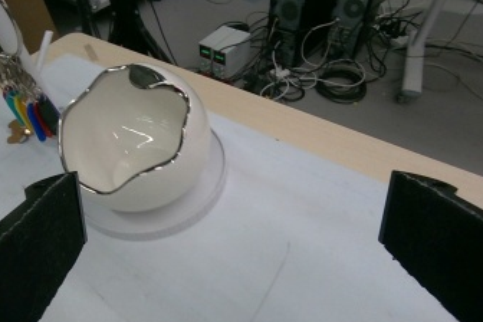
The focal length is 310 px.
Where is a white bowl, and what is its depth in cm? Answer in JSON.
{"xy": [135, 130], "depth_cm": 32.8}
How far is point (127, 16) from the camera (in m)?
1.270
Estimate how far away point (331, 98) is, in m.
1.386
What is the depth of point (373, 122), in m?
1.282
